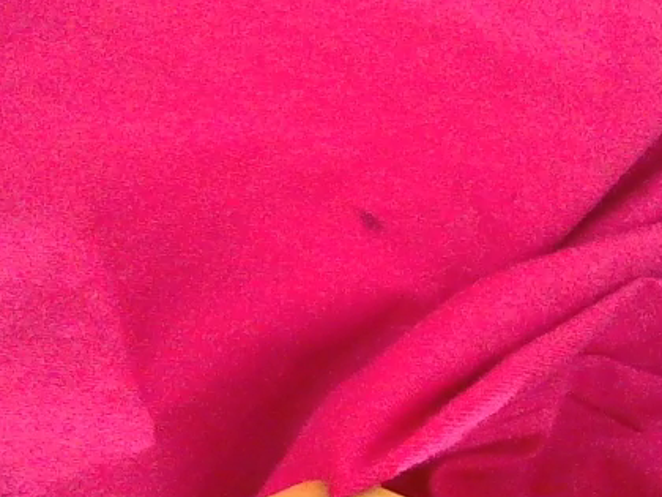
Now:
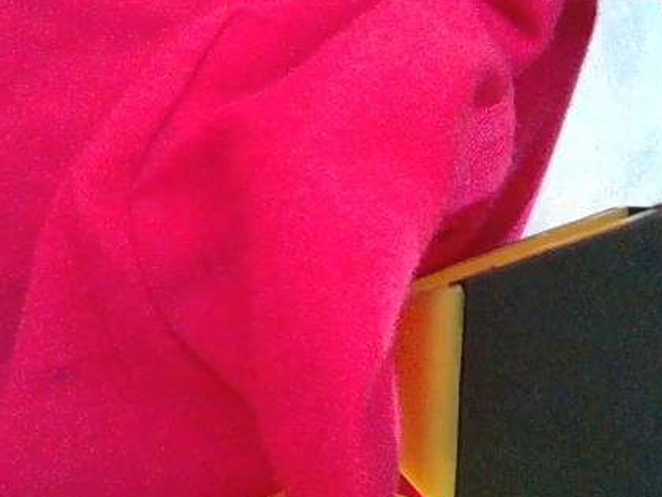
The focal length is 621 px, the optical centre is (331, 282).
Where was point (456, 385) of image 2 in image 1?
moved
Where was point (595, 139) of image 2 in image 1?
out of view
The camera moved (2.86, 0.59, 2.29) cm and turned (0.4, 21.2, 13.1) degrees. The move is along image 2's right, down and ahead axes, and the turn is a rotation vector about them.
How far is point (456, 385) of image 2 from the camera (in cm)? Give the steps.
Match in image 1: it moved, so can't triangulate
Estimated depth ≈ 9.4 cm
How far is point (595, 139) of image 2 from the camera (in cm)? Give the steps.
Match in image 1: out of view, so can't triangulate
Estimated depth ≈ 31.5 cm
